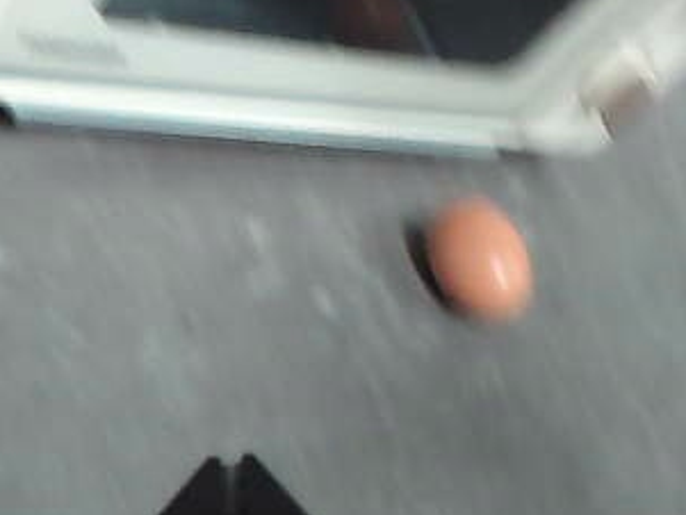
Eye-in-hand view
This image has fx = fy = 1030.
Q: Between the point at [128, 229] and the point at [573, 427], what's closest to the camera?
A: the point at [128, 229]
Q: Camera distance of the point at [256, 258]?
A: ~44.7 cm
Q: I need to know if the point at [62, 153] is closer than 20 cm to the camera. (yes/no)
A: no
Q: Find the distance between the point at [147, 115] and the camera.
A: ~42.7 cm
